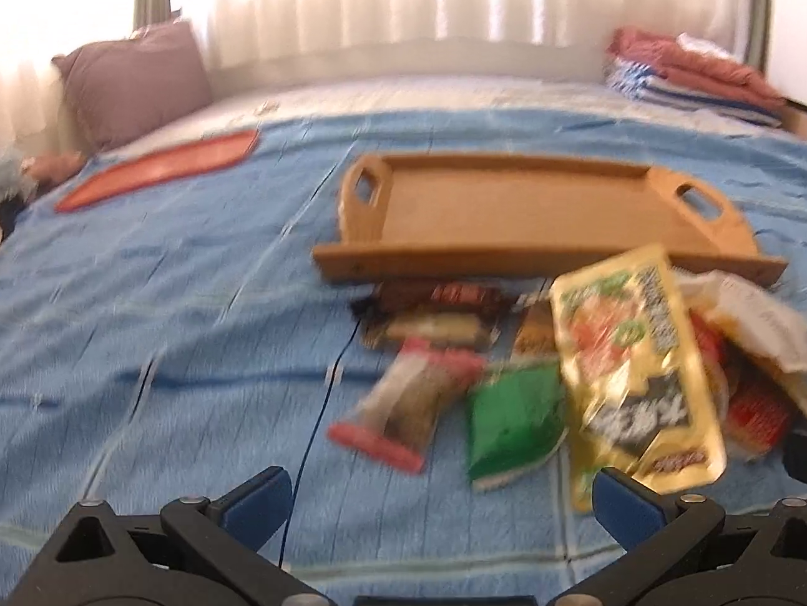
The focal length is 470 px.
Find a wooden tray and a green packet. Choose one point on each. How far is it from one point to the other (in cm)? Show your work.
Wooden tray: pixel (466, 213), depth ≈ 39.3 cm
Green packet: pixel (518, 402), depth ≈ 19.8 cm
Difference in the image plane ≈ 14.5 cm
Depth difference = 39.3 - 19.8 = 19.5 cm
Total distance = sqrt(difference in the image plane^2 + depth difference^2) = sqrt(14.5^2 + 19.5^2) = 24.3 cm
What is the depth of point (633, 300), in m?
0.212
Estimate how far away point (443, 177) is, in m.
0.467
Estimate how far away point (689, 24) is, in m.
1.290
